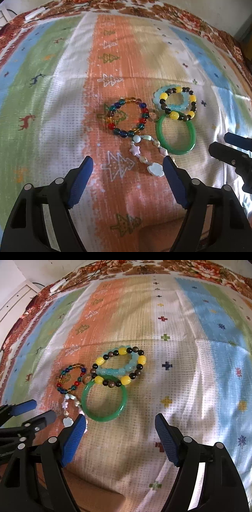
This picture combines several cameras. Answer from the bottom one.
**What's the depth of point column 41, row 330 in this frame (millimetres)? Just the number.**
331

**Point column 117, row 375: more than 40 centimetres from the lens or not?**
no

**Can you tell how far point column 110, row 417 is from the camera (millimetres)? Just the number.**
164

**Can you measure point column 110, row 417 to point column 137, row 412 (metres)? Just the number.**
0.039

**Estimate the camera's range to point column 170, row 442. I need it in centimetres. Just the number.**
7.5

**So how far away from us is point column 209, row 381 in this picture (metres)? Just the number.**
0.148

